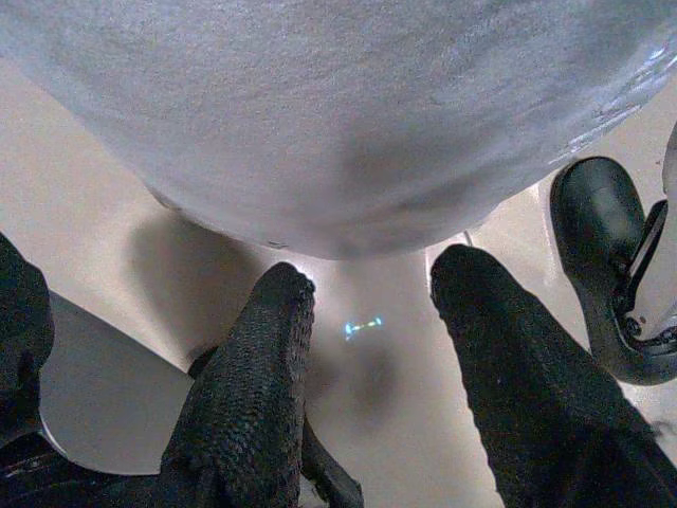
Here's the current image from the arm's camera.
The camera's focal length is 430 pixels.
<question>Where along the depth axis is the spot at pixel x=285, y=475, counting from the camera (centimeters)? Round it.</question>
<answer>6 cm</answer>
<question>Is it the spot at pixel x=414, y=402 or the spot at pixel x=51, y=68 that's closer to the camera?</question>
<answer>The spot at pixel x=51, y=68</answer>
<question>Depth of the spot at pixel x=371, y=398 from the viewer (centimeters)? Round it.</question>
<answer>48 cm</answer>
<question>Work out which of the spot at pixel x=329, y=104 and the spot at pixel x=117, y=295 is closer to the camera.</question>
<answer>The spot at pixel x=329, y=104</answer>
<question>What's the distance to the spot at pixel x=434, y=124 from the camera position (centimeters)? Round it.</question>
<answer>12 cm</answer>
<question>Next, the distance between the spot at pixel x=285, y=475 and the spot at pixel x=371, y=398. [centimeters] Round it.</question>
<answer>44 cm</answer>
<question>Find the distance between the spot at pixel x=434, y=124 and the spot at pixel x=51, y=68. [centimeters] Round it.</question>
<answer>11 cm</answer>
